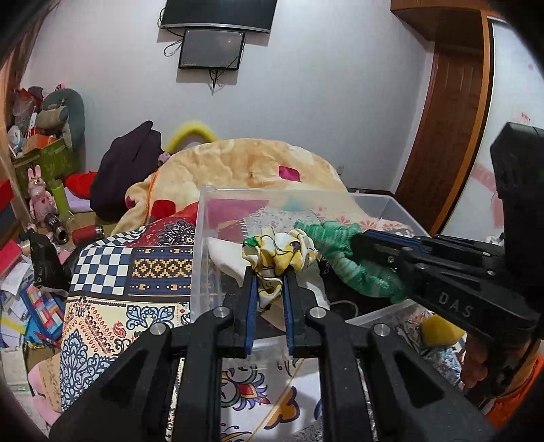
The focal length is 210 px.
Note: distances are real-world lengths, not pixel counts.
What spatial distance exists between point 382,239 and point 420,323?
0.525 ft

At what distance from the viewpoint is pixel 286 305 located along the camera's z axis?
84mm

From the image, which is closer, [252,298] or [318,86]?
[252,298]

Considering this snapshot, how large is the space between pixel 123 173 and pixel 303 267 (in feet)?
2.354

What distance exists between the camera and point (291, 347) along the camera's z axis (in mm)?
64

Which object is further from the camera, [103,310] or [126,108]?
[126,108]

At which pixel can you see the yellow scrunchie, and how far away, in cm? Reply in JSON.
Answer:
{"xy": [279, 252], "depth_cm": 10.8}

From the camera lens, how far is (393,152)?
6.320ft

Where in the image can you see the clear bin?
[204,245]

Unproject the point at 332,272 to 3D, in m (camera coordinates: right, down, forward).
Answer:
(0.061, 0.054, 0.203)

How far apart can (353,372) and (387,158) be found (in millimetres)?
2371

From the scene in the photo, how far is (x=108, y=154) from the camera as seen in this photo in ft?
2.027

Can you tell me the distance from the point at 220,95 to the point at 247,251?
57.12 inches

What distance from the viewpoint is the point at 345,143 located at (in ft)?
5.630

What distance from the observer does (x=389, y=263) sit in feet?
0.401

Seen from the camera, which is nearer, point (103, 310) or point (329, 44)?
point (103, 310)

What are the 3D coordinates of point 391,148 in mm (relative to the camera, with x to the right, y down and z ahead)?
(1276, -767, 1885)

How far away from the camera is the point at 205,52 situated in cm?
95.1

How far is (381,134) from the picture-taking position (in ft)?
5.756
